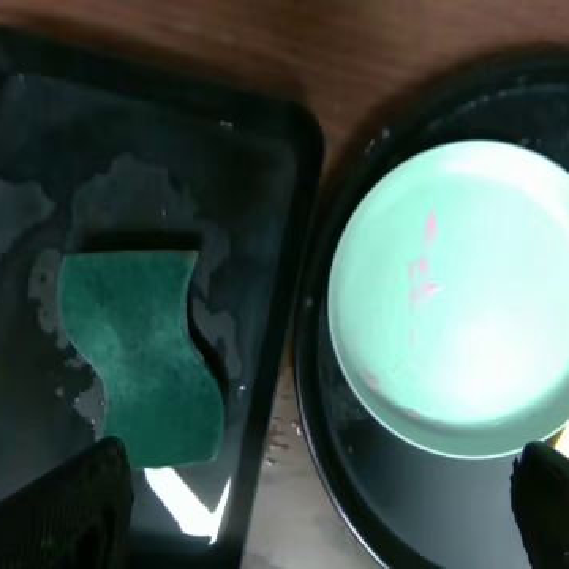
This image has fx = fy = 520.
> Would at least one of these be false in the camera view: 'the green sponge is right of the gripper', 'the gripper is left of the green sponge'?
yes
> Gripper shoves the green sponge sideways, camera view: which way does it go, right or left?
left
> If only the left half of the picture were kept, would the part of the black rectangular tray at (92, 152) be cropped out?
no
